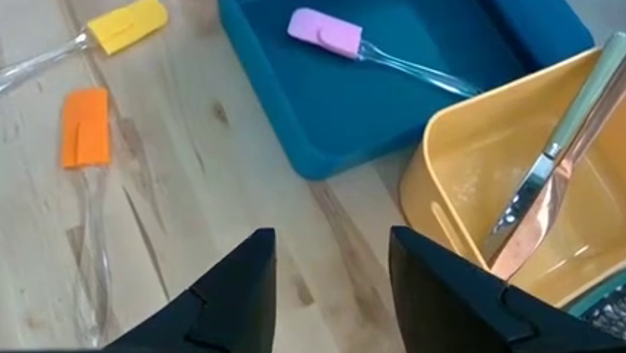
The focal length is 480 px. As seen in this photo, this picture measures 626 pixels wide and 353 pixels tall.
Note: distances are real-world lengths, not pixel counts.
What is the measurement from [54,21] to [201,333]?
1.225ft

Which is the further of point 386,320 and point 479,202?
point 479,202

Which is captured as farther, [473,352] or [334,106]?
[334,106]

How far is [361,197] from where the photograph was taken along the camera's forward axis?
0.357m

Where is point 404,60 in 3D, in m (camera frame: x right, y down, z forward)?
(0.077, -0.098, 0.406)

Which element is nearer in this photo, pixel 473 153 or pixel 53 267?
pixel 53 267

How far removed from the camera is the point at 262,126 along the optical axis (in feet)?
1.184

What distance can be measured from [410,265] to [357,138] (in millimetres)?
285

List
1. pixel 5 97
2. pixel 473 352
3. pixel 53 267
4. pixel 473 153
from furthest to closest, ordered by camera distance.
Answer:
pixel 473 153 → pixel 5 97 → pixel 53 267 → pixel 473 352

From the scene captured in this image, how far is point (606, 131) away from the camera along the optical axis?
390 millimetres

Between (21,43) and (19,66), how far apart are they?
21 mm

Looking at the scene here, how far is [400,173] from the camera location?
0.370 metres

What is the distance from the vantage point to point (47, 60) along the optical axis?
342 mm

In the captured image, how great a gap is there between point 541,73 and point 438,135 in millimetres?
82

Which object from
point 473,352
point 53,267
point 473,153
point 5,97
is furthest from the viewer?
point 473,153

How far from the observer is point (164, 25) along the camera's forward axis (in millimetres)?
374

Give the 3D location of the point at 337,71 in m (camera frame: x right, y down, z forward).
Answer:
(0.019, -0.087, 0.392)

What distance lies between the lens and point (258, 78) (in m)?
0.341

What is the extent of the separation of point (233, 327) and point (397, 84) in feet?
1.175

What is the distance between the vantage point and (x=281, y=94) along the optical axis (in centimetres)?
29.8

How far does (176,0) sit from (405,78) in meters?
0.201

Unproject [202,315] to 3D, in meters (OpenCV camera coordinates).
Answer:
(-0.015, 0.019, 0.066)

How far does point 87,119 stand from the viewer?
0.328m
